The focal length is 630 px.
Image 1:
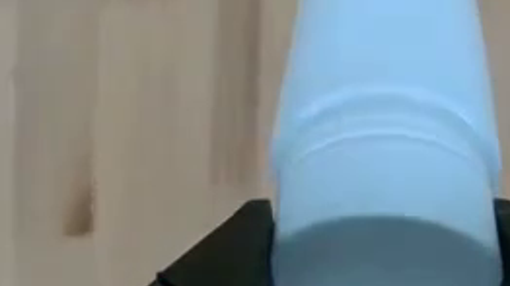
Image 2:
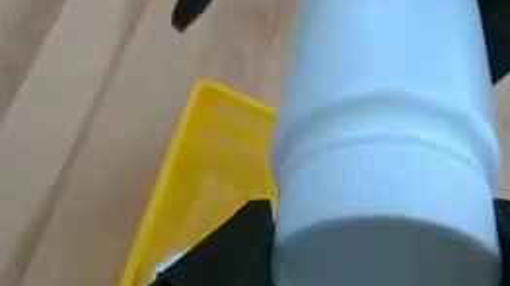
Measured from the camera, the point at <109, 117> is 40.4 cm away.
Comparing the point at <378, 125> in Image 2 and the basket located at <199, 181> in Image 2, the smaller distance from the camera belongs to the point at <378, 125> in Image 2.
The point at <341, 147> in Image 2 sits 9.2 cm from the camera.
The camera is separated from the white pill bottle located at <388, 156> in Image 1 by 8.8 cm.
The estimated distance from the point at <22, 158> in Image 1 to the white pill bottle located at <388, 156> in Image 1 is 32.2 cm.
